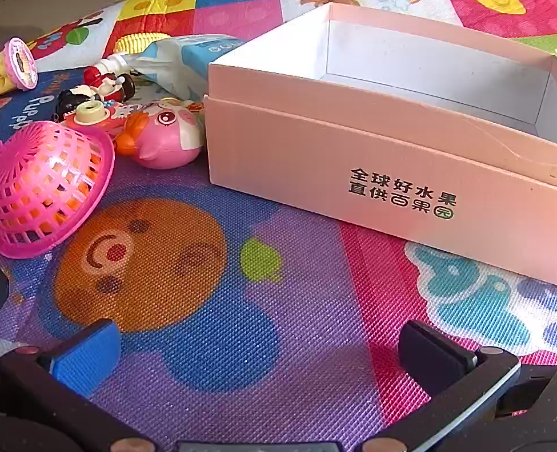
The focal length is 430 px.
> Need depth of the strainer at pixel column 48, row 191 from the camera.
16.8cm
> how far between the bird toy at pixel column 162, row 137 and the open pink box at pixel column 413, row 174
12.7cm
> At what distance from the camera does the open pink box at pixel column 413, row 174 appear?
17.5cm
